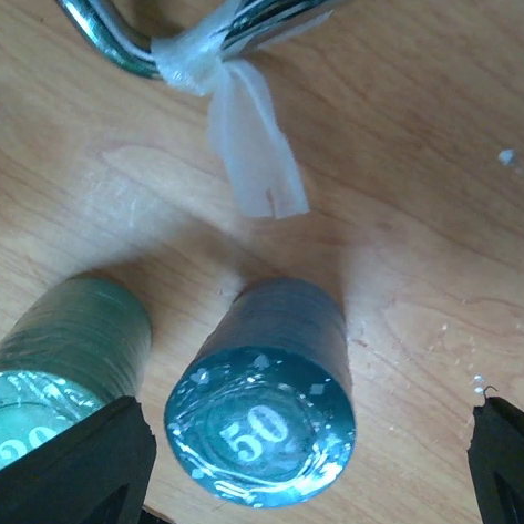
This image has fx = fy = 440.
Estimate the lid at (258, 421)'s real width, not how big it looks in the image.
4 centimetres.

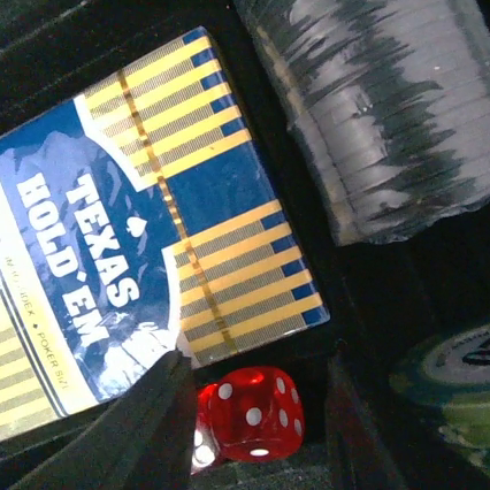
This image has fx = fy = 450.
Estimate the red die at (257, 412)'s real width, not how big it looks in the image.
2 centimetres.

